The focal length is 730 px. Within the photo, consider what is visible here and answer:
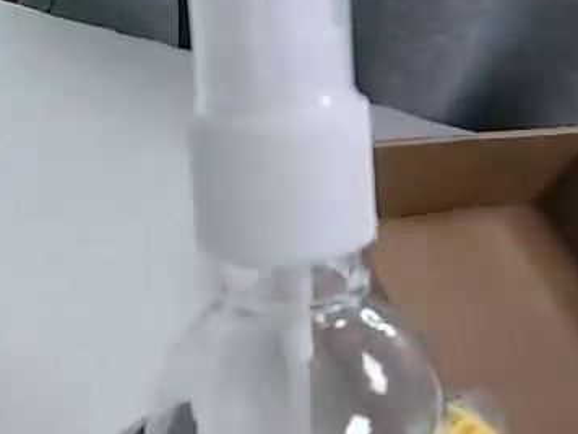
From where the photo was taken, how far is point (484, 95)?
0.47 metres

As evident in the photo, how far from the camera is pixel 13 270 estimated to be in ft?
0.97

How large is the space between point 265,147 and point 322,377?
31 mm

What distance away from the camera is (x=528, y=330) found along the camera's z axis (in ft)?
1.15

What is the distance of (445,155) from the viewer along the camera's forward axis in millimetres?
367

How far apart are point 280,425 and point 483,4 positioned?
38.6 centimetres

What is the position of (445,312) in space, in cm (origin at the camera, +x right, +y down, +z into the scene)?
(7.4, 4.5, 34.7)

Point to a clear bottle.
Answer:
[296, 426]

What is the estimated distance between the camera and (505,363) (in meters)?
0.33

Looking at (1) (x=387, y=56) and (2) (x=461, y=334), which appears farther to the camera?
(1) (x=387, y=56)

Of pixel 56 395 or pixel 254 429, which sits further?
pixel 56 395

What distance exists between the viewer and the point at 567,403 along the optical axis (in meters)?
0.32

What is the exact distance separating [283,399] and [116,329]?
20.6 cm

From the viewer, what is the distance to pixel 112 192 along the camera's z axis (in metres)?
0.34

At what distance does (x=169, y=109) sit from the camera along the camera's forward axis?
387 millimetres

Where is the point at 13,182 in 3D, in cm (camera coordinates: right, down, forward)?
(-12.4, -1.5, 33.0)

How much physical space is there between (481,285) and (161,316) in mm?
163

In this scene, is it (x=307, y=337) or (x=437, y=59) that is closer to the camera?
(x=307, y=337)
